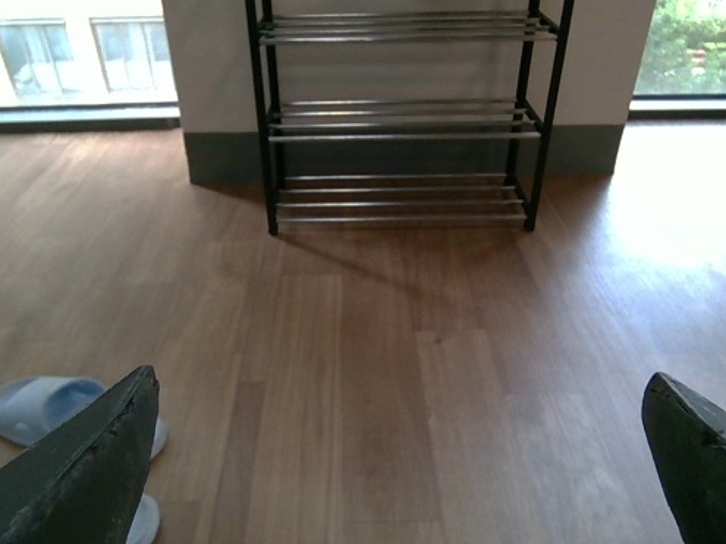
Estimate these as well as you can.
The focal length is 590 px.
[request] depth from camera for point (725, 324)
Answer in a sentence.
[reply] The distance between the lens and point (725, 324) is 88.2 cm.
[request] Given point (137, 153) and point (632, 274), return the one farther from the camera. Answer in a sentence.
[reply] Measured from the camera, the farther of point (137, 153) and point (632, 274) is point (137, 153).
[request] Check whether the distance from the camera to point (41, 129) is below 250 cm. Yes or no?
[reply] yes
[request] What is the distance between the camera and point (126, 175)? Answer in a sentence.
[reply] Point (126, 175) is at a depth of 127.6 cm.
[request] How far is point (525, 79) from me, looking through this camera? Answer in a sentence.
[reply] Point (525, 79) sits 115.3 cm from the camera.
